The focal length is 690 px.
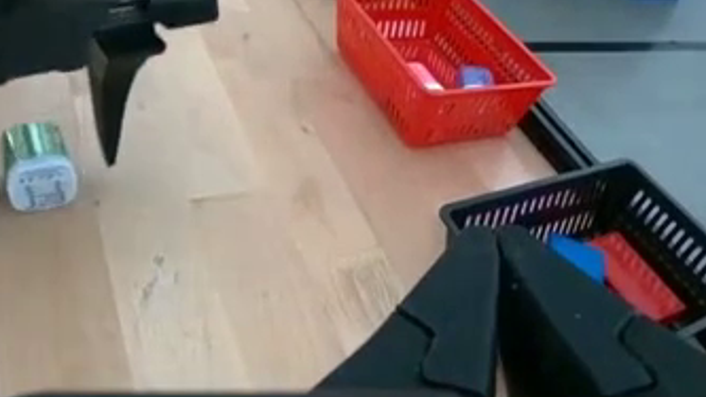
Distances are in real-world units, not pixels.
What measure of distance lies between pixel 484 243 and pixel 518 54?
0.426m

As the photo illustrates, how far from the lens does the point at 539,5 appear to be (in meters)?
2.735

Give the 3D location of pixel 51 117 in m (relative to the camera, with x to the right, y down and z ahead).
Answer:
(-0.172, -0.048, 0.413)

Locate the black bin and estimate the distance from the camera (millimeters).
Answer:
(624, 243), 420 millimeters

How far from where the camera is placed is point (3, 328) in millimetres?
314

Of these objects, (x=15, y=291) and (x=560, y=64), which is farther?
(x=560, y=64)

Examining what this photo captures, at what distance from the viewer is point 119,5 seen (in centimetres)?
32.4

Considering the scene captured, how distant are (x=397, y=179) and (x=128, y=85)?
173 millimetres

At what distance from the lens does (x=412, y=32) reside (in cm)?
56.6

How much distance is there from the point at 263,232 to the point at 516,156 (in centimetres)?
20.0

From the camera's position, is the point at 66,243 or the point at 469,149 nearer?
the point at 66,243

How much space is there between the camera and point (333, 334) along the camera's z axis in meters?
0.347

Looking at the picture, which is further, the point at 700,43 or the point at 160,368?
the point at 700,43

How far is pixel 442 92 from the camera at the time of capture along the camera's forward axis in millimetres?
433

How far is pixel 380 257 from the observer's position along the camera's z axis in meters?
0.391

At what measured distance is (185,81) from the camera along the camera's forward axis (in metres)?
0.466

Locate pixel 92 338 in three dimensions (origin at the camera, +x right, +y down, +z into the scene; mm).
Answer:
(-113, 60, 319)

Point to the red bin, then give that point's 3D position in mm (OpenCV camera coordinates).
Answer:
(444, 58), at (76, -116, 555)

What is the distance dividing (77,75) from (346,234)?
0.201 metres
